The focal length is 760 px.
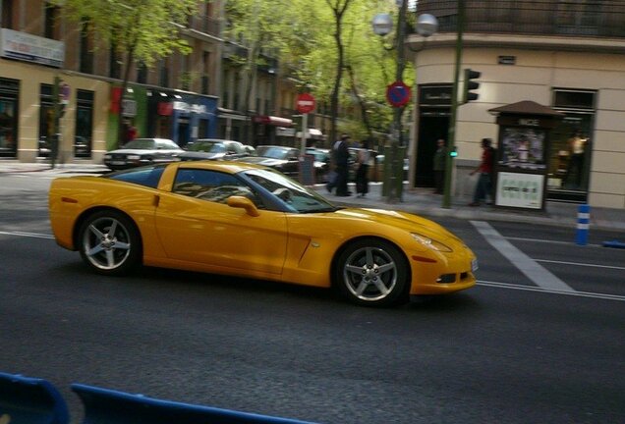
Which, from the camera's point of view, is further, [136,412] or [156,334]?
[156,334]

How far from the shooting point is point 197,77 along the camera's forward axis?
46156 mm

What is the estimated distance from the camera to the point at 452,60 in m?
24.7

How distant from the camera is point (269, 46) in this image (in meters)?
46.7

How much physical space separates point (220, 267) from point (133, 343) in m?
1.97

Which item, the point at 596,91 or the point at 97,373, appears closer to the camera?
the point at 97,373

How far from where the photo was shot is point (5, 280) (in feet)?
24.3

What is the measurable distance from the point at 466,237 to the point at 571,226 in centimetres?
516

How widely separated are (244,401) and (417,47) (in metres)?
22.6

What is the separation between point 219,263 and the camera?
743 cm

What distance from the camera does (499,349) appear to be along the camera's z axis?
596cm

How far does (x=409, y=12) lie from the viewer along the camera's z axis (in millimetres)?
34812

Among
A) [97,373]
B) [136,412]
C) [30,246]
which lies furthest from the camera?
[30,246]

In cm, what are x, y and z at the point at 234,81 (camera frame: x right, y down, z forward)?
(-564, -940, 5478)

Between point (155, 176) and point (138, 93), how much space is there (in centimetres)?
3439

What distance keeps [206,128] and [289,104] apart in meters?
17.6

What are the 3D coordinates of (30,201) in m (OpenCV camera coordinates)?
(-5.68, -0.21, 15.32)

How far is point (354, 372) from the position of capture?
16.8 feet

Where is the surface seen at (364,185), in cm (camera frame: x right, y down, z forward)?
(151, -79, 2227)

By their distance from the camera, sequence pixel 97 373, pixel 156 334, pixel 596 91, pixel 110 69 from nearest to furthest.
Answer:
pixel 97 373, pixel 156 334, pixel 596 91, pixel 110 69

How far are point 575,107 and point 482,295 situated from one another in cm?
1745

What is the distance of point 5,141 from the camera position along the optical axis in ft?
100

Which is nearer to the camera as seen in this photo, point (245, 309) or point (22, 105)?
point (245, 309)
